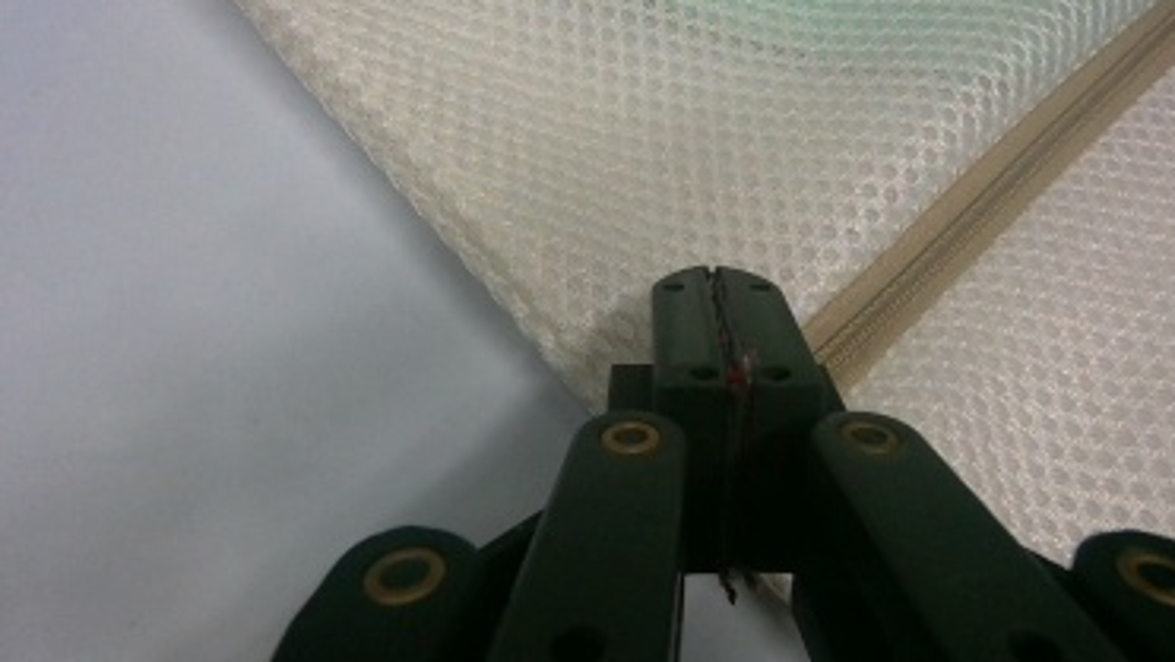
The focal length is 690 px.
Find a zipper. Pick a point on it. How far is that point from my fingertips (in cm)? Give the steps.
Where the fingertips would meet: pixel (704, 353), depth ~ 11.4 cm
Zipper: pixel (1053, 134), depth ~ 14.3 cm
Forward = object depth - fingertip depth = 14.3 - 11.4 = 2.9 cm
Right of the fingertips ~ 7.6 cm
Down from the fingertips ~ -4.4 cm
Total distance = sqrt(forward**2 + right**2 + down**2) = sqrt(2.9**2 + 7.6**2 + (-4.4)**2) = 9.2 cm
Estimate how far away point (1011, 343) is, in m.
0.11
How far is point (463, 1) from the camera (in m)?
0.14
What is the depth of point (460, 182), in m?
0.12
